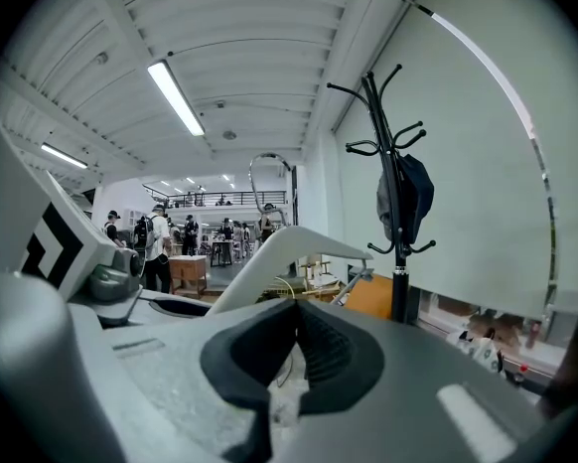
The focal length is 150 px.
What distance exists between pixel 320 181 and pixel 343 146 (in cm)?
56.1

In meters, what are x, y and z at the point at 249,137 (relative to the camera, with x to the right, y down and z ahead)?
(-0.745, -1.732, 2.466)

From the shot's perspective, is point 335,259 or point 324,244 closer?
point 324,244

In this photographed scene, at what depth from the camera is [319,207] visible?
214.7cm

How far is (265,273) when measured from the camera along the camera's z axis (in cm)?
14.1

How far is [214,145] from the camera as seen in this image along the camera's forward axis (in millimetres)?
2585

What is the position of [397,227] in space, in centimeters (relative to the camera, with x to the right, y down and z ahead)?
(32.0, -1.1, 38.2)

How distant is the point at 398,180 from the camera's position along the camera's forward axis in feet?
1.234

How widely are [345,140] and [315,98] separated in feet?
2.550

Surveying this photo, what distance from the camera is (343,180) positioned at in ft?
5.735

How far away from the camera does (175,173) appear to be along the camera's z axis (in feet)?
9.698

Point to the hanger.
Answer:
(276, 245)

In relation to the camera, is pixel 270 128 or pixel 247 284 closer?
pixel 247 284

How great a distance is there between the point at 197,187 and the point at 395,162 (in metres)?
4.943

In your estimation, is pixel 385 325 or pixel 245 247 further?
pixel 245 247

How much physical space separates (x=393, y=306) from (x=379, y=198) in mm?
387

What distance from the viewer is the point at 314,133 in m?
2.129

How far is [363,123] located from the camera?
1.168 m
